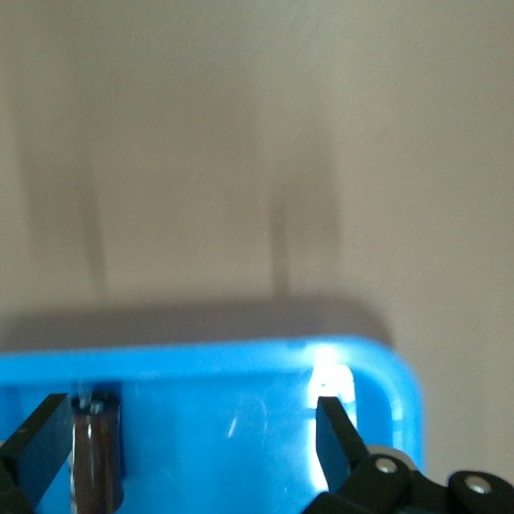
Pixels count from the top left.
[request] does the gripper need to shift left to line up with the electrolytic capacitor
Answer yes or no.
[reply] Yes
[request] In this wrist-cam shot, should you move up or down to point straight at the electrolytic capacitor?
[reply] Down
[request] Is the electrolytic capacitor beyond where the jaws end up after a 1 inch advance along their pointing direction? Answer yes or no.
[reply] Yes
